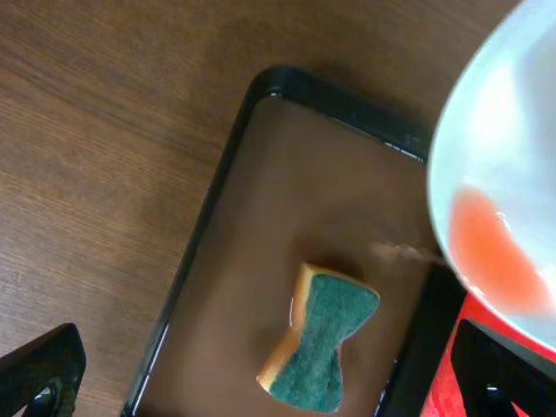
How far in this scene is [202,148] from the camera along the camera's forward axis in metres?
0.26

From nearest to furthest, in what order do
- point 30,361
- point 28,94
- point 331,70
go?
1. point 30,361
2. point 28,94
3. point 331,70

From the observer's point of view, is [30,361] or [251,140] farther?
[251,140]

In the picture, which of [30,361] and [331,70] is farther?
[331,70]

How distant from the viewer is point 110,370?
25.0cm

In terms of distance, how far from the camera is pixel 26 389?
0.238ft

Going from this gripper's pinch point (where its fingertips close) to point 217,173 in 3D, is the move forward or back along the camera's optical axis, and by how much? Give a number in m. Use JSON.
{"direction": "forward", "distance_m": 0.149}

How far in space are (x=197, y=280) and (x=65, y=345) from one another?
173 millimetres

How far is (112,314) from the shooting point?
25.0cm

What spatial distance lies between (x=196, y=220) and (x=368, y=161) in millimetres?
133

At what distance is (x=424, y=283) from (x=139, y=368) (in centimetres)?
21.6

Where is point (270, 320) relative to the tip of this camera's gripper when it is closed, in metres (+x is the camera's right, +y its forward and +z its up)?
(-0.003, 0.174, -0.046)

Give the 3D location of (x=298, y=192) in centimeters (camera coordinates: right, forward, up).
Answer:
(1.4, 27.1, 1.1)

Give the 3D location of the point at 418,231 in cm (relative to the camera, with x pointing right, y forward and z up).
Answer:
(10.8, 29.0, -1.7)

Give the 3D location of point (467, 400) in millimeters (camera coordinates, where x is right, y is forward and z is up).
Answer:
(45, 90, -46)

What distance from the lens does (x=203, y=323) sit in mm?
260

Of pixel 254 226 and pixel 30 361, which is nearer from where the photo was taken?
pixel 30 361

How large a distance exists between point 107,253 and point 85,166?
0.06 m

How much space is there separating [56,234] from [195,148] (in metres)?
0.11

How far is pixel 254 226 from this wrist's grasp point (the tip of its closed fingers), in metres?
0.17

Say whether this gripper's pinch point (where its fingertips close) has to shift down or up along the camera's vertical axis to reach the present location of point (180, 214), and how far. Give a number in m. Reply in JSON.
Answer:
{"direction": "up", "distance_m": 0.030}

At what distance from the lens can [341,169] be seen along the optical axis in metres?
0.28

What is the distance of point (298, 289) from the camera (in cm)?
25.7

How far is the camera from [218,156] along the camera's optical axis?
262 millimetres

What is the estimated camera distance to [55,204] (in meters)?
0.24

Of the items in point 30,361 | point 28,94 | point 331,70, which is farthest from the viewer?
point 331,70

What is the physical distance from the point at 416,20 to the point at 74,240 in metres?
0.30
